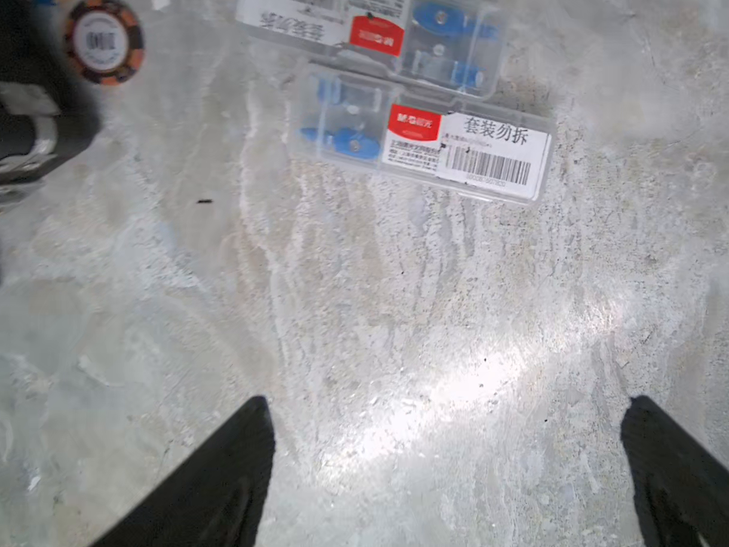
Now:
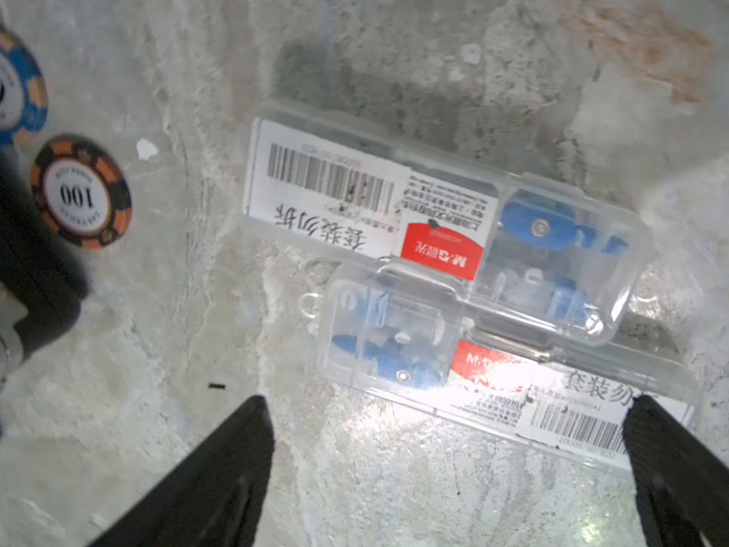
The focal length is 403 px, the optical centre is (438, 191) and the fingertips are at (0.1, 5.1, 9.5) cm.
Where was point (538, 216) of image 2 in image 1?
[439, 9]
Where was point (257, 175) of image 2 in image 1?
out of view
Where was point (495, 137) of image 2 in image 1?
out of view
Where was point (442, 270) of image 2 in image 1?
[378, 50]
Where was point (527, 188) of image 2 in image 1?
out of view
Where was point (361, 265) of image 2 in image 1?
[322, 56]
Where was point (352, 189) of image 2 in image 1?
out of view
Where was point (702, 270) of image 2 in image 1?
[552, 58]
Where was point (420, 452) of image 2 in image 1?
[370, 238]
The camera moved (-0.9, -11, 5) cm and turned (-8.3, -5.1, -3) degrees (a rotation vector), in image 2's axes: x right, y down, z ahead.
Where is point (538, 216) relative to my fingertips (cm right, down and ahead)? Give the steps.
Match in image 1: (439, 9)
Lens distortion: small
Corrected for the turn = (439, 9) rotated by (8.3, 5.1, 3) degrees = (489, -67)
Disparity in y = -67 - 216 = -283 px
Pixels from centre = -67 - 191 = -258 px
Depth = (focal length * move down - pixels from centre * move ahead) / disparity = (403 * (-11) - (-258) * 5) / (-283) = (-4433 - (-1290)) / (-283) = -3143 / (-283) = 11.1 cm
Right of the camera = (x - centre x) * depth / focal length = (538 - 438) * 11.1 / 403 = 2.8 cm
Down from the camera = (y - centre y) * depth / focal length = (216 - 191) * 11.1 / 403 = 0.7 cm
From the fingertips = (right, down, depth) - fingertips = (2.8, 0.7, 11.1) - (0.1, 5.1, 9.5) = (2.7, -4.4, 1.6) cm
Between the fingers? no
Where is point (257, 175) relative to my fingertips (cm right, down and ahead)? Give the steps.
Match in image 1: out of view, so can't triangulate
Depth ≈ 12.5 cm
Right of the camera = (x - centre x) * depth / focal length = (257 - 438) * 12.5 / 403 = -5.6 cm
Down from the camera = (y - centre y) * depth / focal length = (175 - 191) * 12.5 / 403 = -0.5 cm
From the fingertips = (right, down, depth) - fingertips = (-5.6, -0.5, 12.5) - (0.1, 5.1, 9.5) = (-5.7, -5.6, 3.0) cm
Between the fingers? no
